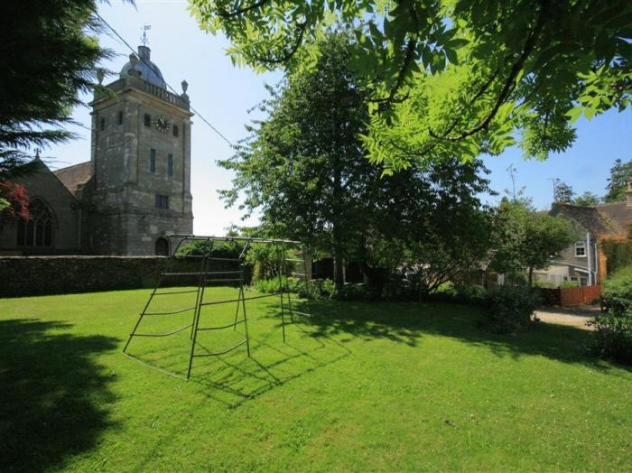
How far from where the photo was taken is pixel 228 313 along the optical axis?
1029 cm

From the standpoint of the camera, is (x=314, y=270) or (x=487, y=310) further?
(x=314, y=270)

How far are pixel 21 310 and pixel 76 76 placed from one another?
10.4 meters

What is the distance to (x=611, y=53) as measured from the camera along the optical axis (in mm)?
1521

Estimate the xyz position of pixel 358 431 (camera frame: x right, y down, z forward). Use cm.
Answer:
(49, 222, 383)

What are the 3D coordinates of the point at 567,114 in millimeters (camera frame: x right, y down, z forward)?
(1893, -921, 2535)

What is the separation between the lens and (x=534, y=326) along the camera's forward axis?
34.6 feet

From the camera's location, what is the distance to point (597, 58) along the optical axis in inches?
59.6

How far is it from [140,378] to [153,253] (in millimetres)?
25923

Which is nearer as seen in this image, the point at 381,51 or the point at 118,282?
the point at 381,51

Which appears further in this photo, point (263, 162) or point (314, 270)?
point (314, 270)

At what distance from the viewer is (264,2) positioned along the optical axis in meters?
2.84

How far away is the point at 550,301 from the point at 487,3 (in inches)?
873

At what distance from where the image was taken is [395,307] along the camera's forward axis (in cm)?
1277

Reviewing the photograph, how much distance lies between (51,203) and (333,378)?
28.5m

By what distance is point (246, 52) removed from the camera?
3766mm

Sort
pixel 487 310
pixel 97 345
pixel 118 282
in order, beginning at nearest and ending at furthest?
pixel 97 345 → pixel 487 310 → pixel 118 282

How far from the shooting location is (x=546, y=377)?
579 cm

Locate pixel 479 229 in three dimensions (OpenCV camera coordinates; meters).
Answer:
(6.11, -0.25, 12.55)

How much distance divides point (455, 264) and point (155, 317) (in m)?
11.2

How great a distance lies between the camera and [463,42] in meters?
1.96

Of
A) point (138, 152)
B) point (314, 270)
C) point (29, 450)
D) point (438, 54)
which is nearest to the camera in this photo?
point (438, 54)

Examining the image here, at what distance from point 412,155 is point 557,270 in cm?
2962
